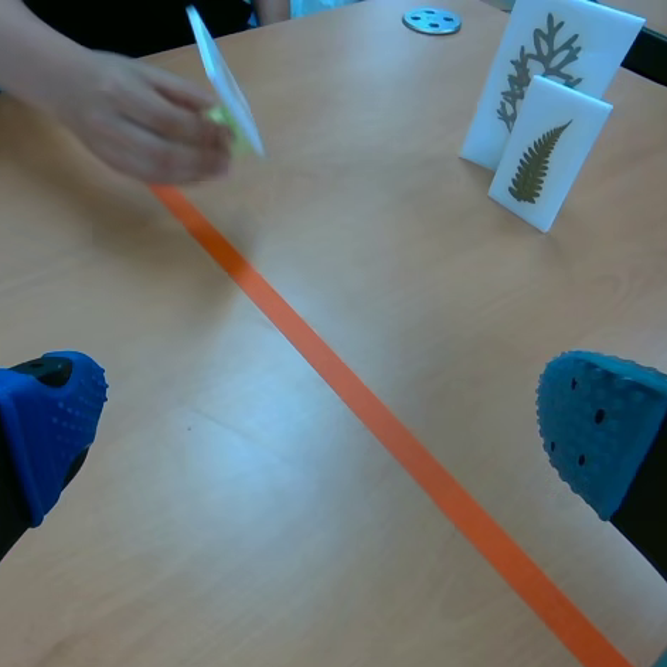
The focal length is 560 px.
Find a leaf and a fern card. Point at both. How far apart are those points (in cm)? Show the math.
Leaf: pixel (526, 184), depth ≈ 46.0 cm
Fern card: pixel (561, 121), depth ≈ 41.6 cm
Offset across the image ≈ 3.6 cm
Depth offset = 46.0 − 41.6 = 4.4 cm
Total distance = √(offset across the image² + depth offset²) = √(3.6² + 4.4²) = 5.7 cm
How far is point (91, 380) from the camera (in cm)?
10.2
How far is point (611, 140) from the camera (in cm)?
55.3
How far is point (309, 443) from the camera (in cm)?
33.2
